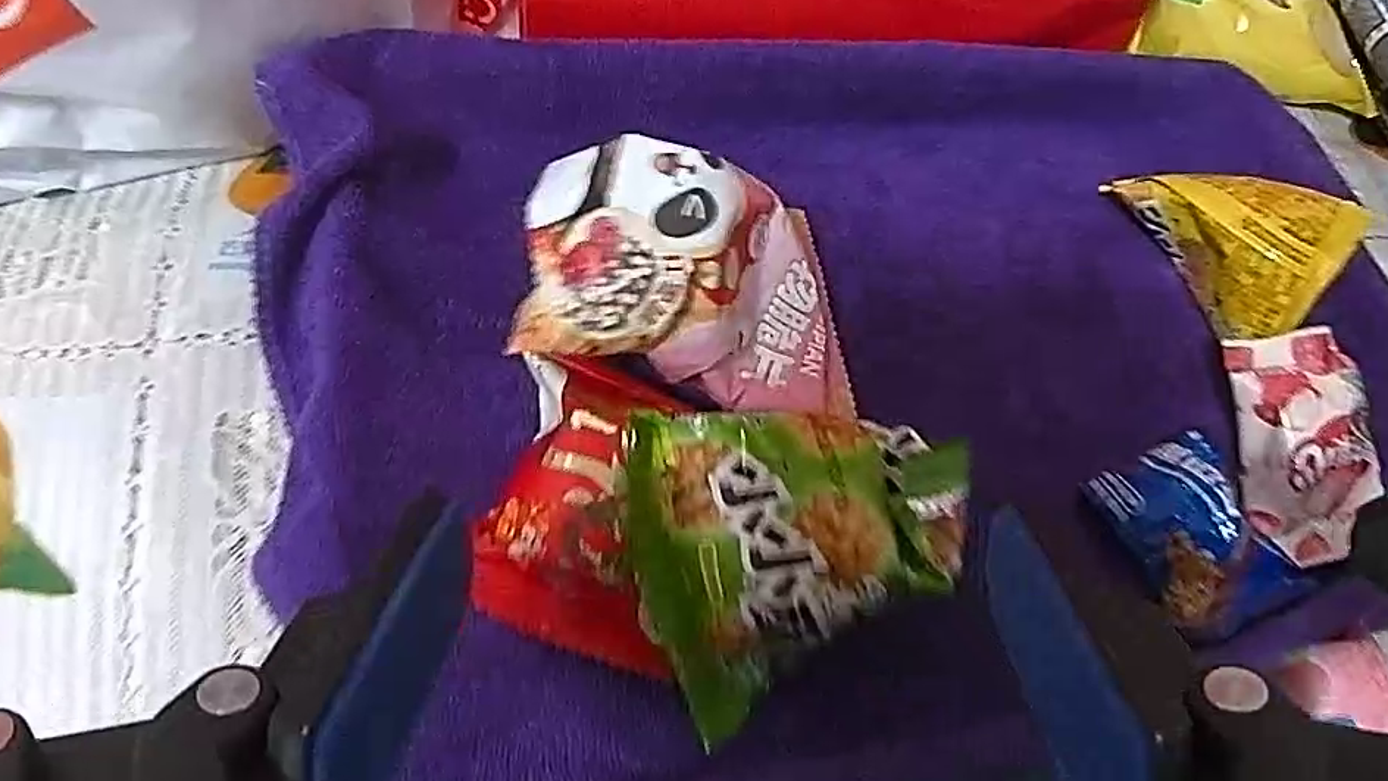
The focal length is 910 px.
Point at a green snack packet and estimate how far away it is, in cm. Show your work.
Position in the image: (765, 531)
Edges: (636, 580), (952, 583)
Apparent size = sqrt((952 - 636)**2 + (583 - 580)**2) = 316 px
True size ~ 6.4 cm
Depth = focal length * true size / apparent size = 910 * 6.4 / 316 = 18.4 cm
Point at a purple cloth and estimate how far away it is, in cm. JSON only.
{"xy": [1010, 312], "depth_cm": 26.6}
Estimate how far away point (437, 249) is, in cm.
22.3
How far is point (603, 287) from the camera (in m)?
0.19
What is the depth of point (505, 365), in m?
0.21
